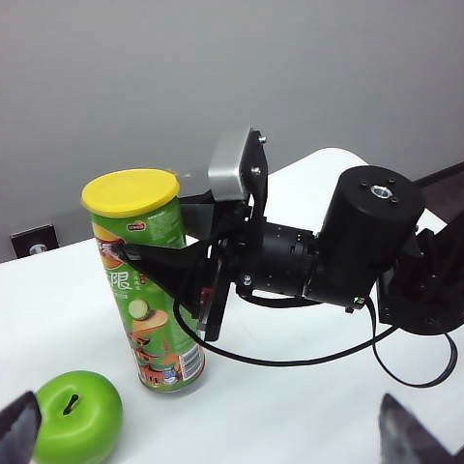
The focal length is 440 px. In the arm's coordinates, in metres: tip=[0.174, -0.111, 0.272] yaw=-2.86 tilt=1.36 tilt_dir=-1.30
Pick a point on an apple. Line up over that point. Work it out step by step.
Apple: pixel (77, 416)
Spot straight below the gripper: below the image
Offset right in the image ≈ -0.114 m
Offset up in the image ≈ 0.121 m
Image right, in the arm's axes = (cos(yaw), sin(yaw)) = (cos(-2.86), sin(-2.86)) = (-0.961, -0.278)
Image up, in the arm's axes = (-sin(yaw), cos(yaw)) = (0.278, -0.961)
Move = offset right · image right + offset up · image up = -0.114 · (-0.961, -0.278) + 0.121 · (0.278, -0.961) = (0.143, -0.085) m
New position = tip + move = (0.174, -0.111) + (0.143, -0.085) = (0.317, -0.196) m
Distance to move = √(0.143² + (-0.085)²) = 0.166 m
Lined up to begin with (within 0.02 m)? 0.166 ≥ 0.02, so no
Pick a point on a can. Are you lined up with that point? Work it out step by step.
Can: pixel (149, 290)
Spot straight below the gripper: below the image
Offset right in the image ≈ -0.060 m
Offset up in the image ≈ 0.180 m
Image right, in the arm's axes = (cos(yaw), sin(yaw)) = (cos(-2.86), sin(-2.86)) = (-0.961, -0.278)
Image up, in the arm's axes = (-sin(yaw), cos(yaw)) = (0.278, -0.961)
Move = offset right · image right + offset up · image up = -0.060 · (-0.961, -0.278) + 0.180 · (0.278, -0.961) = (0.108, -0.156) m
New position = tip + move = (0.174, -0.111) + (0.108, -0.156) = (0.282, -0.267) m
Distance to move = √(0.108² + (-0.156)²) = 0.190 m
Lined up (within 0.02 m)? 0.190 ≥ 0.02, so no
